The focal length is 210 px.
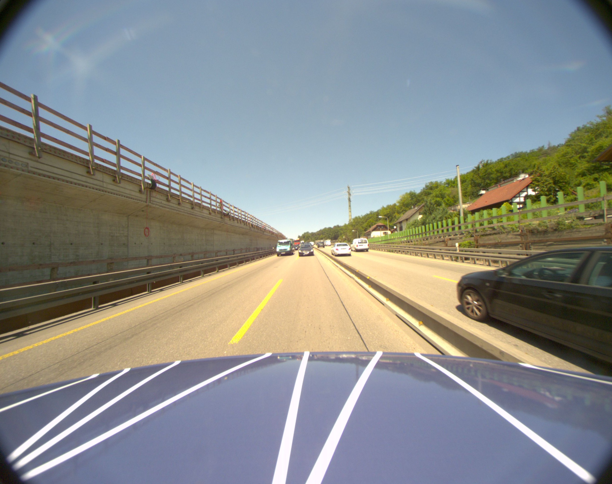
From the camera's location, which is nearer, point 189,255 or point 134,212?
point 134,212

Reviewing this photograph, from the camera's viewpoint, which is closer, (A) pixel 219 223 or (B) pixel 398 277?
(B) pixel 398 277

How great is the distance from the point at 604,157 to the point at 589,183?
34509mm

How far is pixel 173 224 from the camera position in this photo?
14605mm

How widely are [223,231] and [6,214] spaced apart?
1680 cm

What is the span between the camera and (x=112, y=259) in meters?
10.1

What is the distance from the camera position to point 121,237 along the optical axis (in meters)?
10.6

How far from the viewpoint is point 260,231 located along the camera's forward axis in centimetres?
3755

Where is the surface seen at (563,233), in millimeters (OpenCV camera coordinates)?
(10520, -442, 8806)

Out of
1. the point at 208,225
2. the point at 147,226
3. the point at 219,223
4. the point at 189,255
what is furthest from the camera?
the point at 219,223

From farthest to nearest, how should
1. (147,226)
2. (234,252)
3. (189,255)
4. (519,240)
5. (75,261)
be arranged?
(234,252), (189,255), (147,226), (519,240), (75,261)

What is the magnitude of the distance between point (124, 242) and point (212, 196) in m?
8.70

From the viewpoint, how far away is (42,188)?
6867 mm

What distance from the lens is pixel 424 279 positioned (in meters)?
9.03

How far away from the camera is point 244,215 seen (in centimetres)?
2766

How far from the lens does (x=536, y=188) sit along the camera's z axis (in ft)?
92.6

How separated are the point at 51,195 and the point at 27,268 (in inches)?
98.4

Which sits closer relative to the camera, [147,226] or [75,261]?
[75,261]

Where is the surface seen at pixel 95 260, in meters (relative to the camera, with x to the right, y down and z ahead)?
(-9.18, 0.70, 9.33)

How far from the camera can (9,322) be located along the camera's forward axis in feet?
13.1

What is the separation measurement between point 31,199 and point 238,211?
60.7ft

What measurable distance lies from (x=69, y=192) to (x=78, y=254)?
2.62 meters

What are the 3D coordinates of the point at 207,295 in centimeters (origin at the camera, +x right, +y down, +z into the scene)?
(-351, 177, 754)
